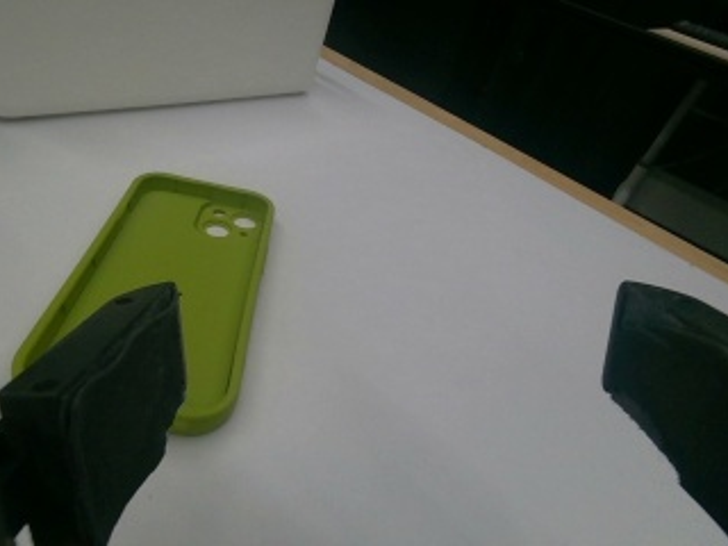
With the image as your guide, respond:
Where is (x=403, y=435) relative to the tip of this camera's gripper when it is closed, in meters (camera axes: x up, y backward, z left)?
(-0.058, -0.084, -0.010)

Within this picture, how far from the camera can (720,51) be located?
1.17 meters

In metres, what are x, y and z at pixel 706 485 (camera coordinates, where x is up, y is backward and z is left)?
(-0.031, -0.073, -0.050)

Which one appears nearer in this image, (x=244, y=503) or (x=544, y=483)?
(x=244, y=503)

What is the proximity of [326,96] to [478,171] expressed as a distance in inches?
6.31

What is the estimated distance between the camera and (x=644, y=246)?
393mm

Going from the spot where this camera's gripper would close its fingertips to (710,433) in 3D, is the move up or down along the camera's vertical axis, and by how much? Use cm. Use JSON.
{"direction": "down", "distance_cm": 1.7}

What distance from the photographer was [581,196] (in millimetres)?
494

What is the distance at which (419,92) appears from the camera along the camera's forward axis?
1.65 meters

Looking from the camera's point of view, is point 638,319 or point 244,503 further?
point 244,503

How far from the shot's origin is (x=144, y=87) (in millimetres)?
335

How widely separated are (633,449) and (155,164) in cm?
29.7

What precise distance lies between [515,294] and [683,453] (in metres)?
0.22

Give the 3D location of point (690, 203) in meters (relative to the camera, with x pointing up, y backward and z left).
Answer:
(0.215, -1.554, -1.011)

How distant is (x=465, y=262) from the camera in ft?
1.00

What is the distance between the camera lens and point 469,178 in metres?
0.41

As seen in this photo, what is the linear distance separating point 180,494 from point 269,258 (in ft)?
0.43

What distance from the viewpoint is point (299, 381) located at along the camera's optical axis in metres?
0.20

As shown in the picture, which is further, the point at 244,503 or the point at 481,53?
the point at 481,53

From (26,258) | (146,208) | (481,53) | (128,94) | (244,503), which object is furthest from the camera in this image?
(481,53)

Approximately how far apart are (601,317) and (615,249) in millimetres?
100

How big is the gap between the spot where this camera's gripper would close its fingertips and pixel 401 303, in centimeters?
14.9

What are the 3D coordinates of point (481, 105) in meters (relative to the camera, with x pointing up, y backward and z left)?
(0.526, -1.562, -0.367)

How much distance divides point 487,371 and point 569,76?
63.58 inches

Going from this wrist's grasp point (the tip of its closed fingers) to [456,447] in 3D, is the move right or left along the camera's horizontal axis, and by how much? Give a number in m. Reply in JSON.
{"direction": "right", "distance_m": 0.031}

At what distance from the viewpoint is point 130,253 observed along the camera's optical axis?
229 millimetres

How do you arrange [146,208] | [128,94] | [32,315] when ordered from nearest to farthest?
[32,315], [146,208], [128,94]
